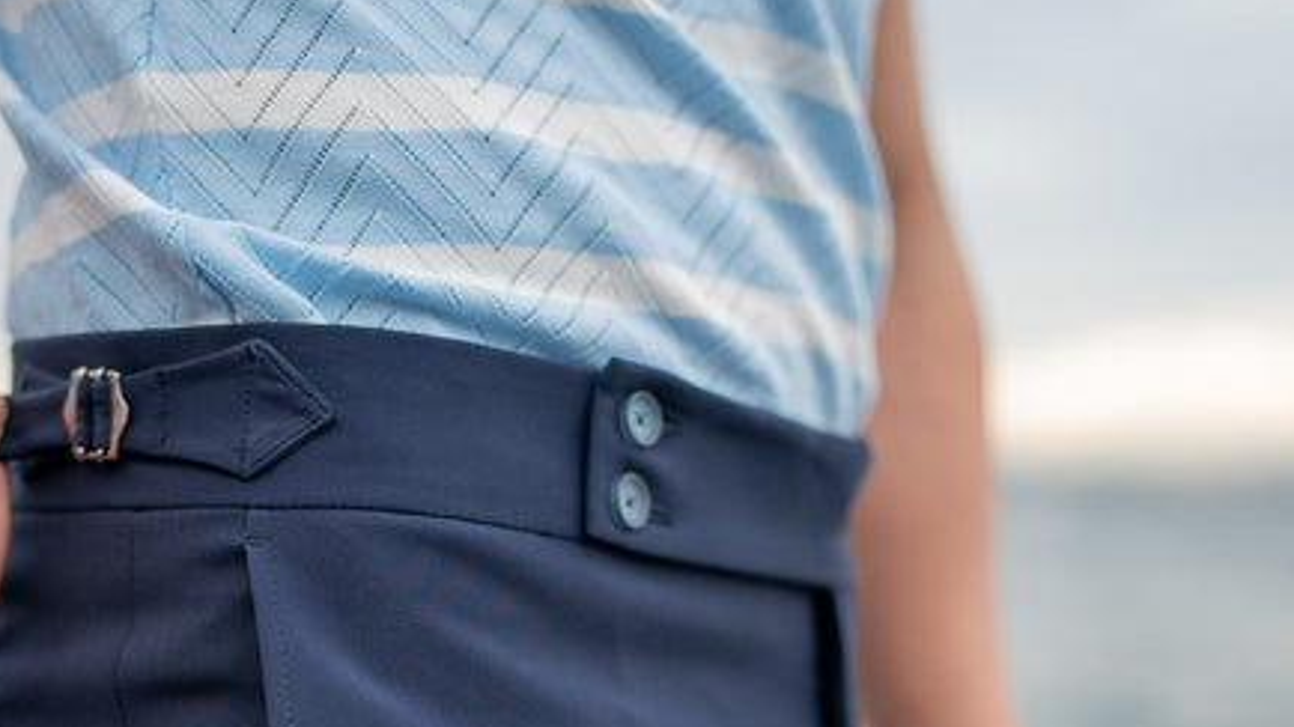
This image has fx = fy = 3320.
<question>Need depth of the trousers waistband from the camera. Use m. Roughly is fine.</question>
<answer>About 1.11 m from the camera.</answer>
